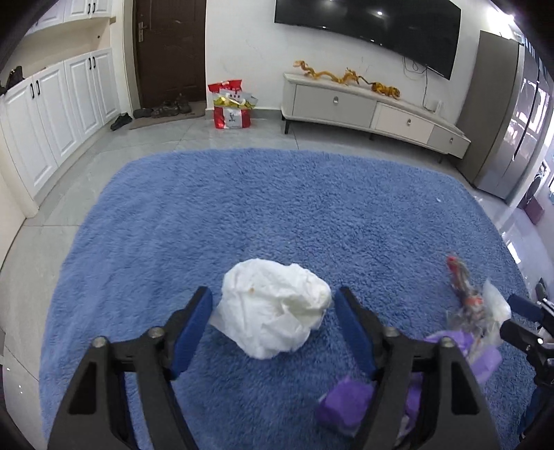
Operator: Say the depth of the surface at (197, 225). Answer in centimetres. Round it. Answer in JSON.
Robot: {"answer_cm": 17}
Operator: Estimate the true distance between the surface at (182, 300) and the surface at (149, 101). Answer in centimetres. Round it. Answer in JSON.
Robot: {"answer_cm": 259}
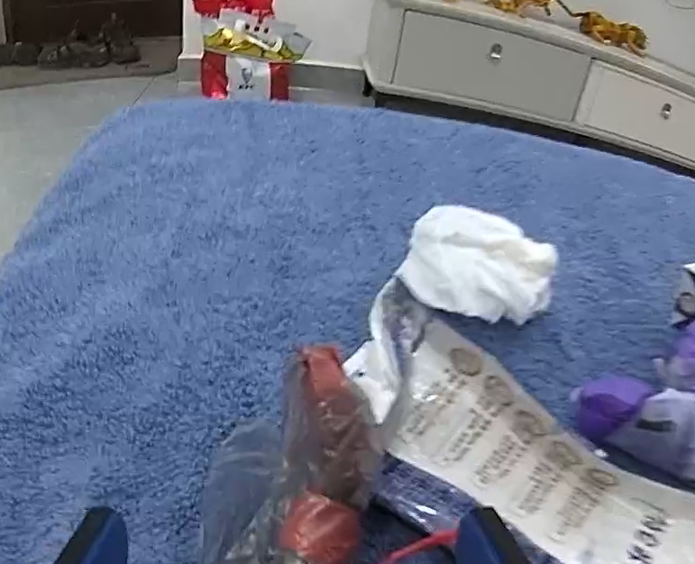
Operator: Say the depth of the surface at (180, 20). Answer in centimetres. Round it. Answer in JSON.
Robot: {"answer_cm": 209}
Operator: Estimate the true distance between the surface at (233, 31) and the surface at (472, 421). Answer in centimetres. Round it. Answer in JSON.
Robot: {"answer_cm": 156}
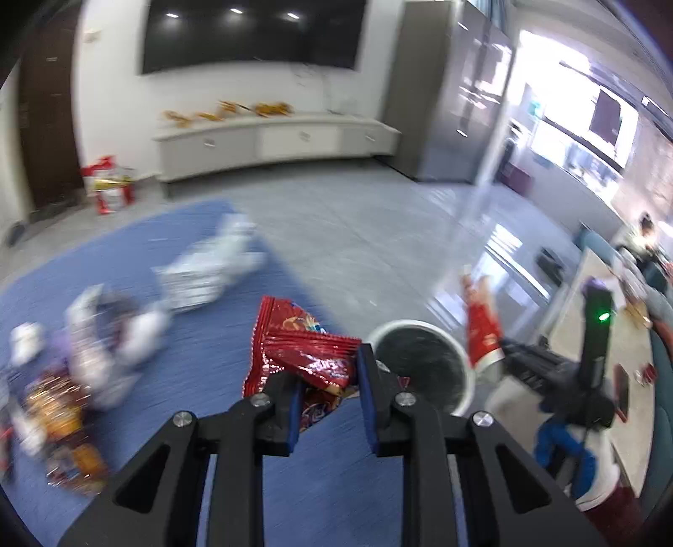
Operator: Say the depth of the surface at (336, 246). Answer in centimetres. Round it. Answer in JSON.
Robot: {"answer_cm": 113}
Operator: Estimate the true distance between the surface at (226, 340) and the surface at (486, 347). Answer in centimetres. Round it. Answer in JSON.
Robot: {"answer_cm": 26}
